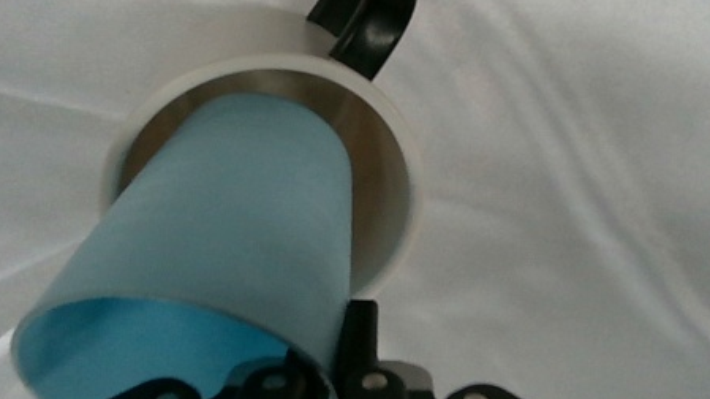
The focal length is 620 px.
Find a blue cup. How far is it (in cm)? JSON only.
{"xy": [225, 241], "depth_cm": 12.9}
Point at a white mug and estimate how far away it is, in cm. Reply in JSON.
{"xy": [396, 195], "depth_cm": 20.0}
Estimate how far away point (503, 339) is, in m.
0.33
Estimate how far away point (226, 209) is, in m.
0.14
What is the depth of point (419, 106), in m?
0.27
